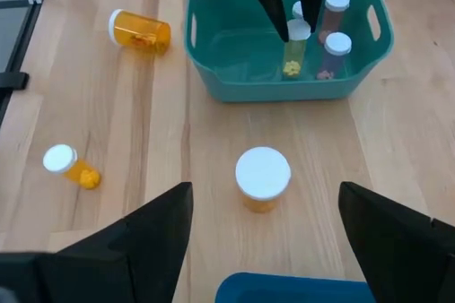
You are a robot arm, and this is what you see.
[request] If sunlight bounced off a mirror at the white cap at column 263, row 168 and landed on the bottle at column 61, row 162, which way in the frame would the reflected light travel, right or left? Return JSON.
[reply] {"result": "left"}
[request] If the camera were centred on the white cap at column 263, row 168 and should pan to centre the bottle at column 61, row 162, which pan direction would be an error, right or left? Return JSON.
[reply] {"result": "right"}
